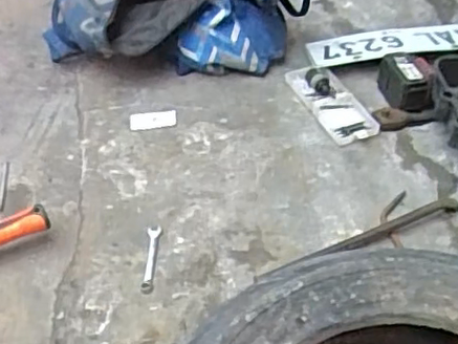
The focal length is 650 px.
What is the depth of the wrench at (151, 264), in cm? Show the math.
Edges: (155, 226), (148, 293)
True span across the line of sight ≈ 9.9 cm
Span in the image = √((155 − 148)² + (293 − 226)²) = 67 px
Distance from the camera = focal length × true span / span in the image = 650 × 9.9 / 67 = 96.0 cm
